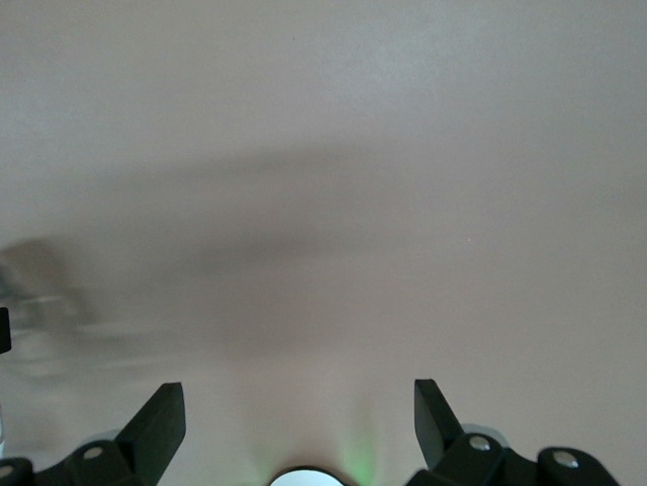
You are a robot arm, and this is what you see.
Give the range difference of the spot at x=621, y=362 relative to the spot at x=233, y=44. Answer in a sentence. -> From the viewpoint, the spot at x=621, y=362 is farther than the spot at x=233, y=44 by approximately 13.6 cm.
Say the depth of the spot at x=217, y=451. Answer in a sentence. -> The photo places the spot at x=217, y=451 at a depth of 66.3 cm.
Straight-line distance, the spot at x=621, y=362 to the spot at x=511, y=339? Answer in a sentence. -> Between the spot at x=621, y=362 and the spot at x=511, y=339, the distance is 17.7 cm.
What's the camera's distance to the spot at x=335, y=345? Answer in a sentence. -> The distance between the lens and the spot at x=335, y=345 is 58.7 cm.
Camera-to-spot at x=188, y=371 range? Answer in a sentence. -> The z-distance from the camera to the spot at x=188, y=371 is 60.8 cm.
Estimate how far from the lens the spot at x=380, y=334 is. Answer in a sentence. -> From the viewpoint of this photo, the spot at x=380, y=334 is 57.9 cm away.
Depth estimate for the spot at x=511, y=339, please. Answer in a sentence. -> From the look of it, the spot at x=511, y=339 is 57.8 cm from the camera.
